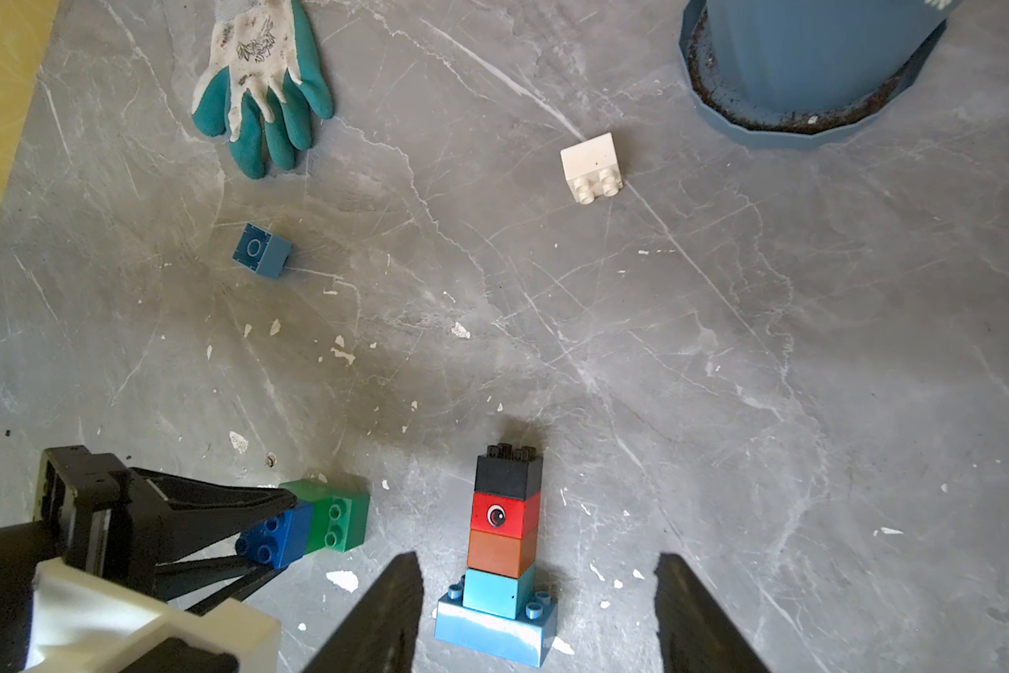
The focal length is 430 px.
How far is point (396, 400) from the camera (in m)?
0.31
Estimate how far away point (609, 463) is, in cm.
26.4
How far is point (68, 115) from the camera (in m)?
0.50
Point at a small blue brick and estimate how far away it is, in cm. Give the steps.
Pixel: (265, 250)
Endpoints: (239, 241), (284, 262)
Size in pixels = √((284 - 239)² + (262 - 241)²) = 50 px
Actual size ≈ 4.1 cm
Distance from the camera = focal length × actual size / size in pixels = 430 × 4.1 / 50 = 35.3 cm
